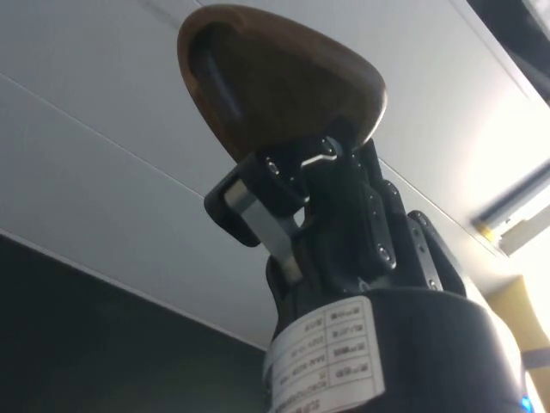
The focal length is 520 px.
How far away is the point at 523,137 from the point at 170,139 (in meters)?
1.086

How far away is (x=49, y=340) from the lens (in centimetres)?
144.0

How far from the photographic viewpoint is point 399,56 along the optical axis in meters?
1.371

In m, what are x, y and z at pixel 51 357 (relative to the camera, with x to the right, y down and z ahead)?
(-0.610, 0.383, 1.427)

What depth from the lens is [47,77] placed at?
123.7 cm

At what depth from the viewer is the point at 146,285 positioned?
170.7 centimetres

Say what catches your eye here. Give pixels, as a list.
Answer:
- cup (276, 82)

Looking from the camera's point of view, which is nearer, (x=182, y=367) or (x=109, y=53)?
(x=109, y=53)

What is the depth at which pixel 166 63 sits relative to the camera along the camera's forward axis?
1273 millimetres

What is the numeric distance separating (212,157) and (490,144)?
864 millimetres

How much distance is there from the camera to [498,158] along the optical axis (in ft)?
5.542

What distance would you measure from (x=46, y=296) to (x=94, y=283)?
0.164m

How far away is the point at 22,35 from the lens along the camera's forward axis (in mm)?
1168

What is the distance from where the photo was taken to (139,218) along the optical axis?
1.538m

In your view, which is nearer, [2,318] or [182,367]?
[2,318]

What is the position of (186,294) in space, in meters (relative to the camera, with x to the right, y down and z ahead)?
(-0.306, 0.269, 1.787)

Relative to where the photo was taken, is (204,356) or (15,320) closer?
(15,320)

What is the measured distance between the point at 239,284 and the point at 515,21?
3.774 ft
